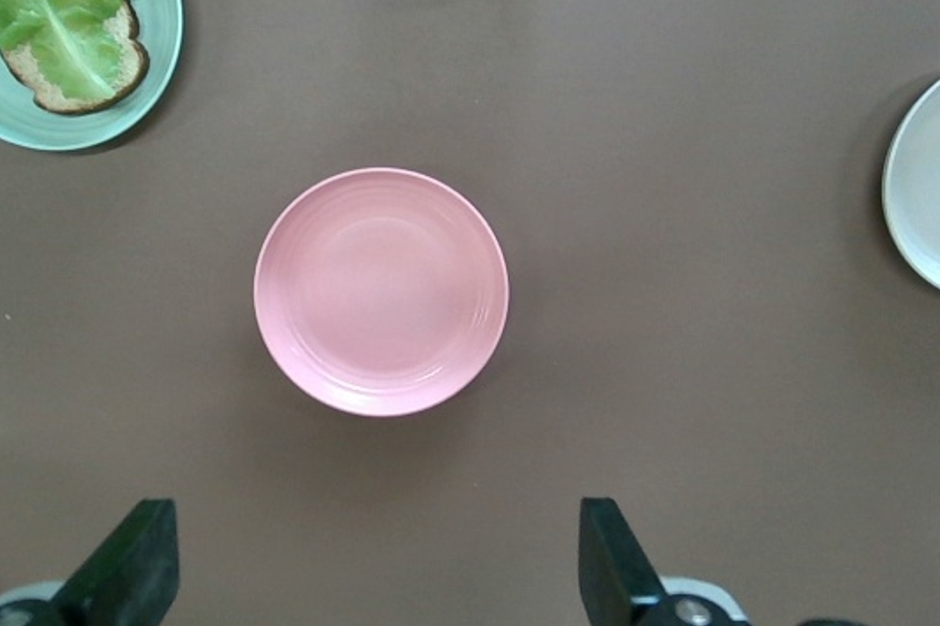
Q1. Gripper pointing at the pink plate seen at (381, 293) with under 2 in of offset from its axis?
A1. Yes

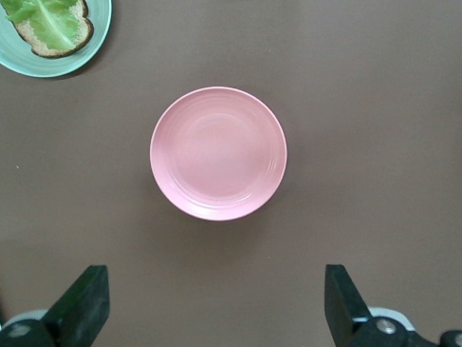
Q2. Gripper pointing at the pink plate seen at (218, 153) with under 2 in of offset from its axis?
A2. Yes

